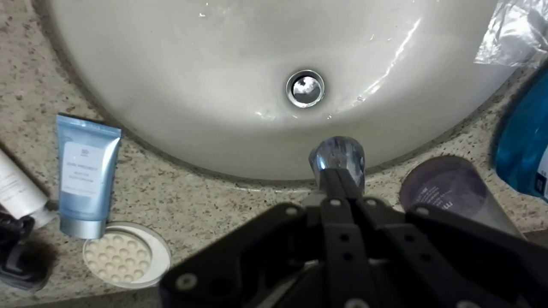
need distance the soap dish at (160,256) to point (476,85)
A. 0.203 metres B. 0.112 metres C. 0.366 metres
C. 0.366 metres
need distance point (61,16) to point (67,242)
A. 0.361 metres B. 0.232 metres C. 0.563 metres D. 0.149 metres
B. 0.232 metres
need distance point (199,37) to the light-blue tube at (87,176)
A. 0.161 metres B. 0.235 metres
A. 0.161 metres
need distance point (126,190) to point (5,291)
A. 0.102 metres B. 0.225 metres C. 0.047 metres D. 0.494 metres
B. 0.225 metres
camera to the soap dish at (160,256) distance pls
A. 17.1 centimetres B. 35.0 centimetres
B. 35.0 centimetres
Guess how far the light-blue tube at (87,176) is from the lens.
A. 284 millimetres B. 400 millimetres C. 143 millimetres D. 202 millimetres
A. 284 millimetres
